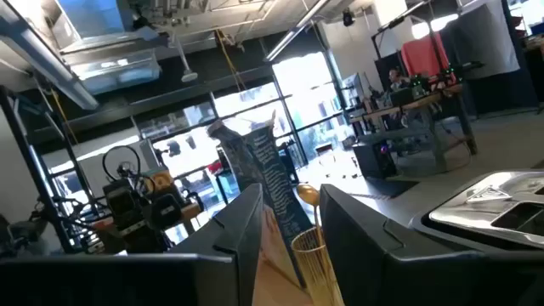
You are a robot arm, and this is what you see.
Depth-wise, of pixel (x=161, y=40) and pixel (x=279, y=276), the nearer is pixel (x=279, y=276).
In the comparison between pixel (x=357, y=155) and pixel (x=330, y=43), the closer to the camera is pixel (x=357, y=155).
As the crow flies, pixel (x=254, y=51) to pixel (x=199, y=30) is 1.16m.
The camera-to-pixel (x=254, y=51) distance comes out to 4.78m.
